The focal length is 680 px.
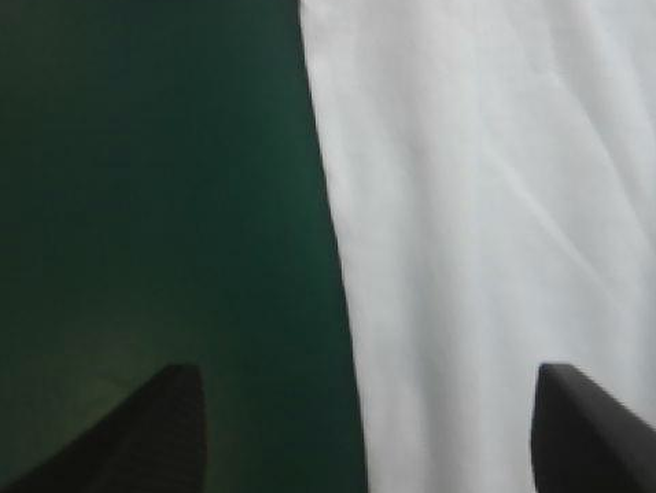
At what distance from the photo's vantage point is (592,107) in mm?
208

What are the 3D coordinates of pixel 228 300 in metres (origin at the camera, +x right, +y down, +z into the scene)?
(-0.031, 0.017, 0.215)

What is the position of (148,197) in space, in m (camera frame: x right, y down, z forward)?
(-0.057, -0.016, 0.220)

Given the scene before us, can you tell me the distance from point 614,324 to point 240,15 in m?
0.151

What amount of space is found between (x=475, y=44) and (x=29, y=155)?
14.7 cm

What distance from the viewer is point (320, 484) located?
0.209 metres

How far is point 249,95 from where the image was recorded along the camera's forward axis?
0.219 meters

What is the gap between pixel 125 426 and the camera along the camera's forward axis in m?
0.095

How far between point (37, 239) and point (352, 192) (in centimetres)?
10.1

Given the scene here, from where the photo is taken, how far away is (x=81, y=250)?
0.725 feet

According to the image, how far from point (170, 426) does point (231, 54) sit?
0.147m

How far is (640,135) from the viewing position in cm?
20.5

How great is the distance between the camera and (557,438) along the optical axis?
10.4cm

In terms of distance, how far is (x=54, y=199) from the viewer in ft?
0.732

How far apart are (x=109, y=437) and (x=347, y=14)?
0.542ft

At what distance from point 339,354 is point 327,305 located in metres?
0.016

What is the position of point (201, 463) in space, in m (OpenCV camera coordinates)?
(-0.022, 0.037, 0.119)

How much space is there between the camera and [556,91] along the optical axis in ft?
0.690
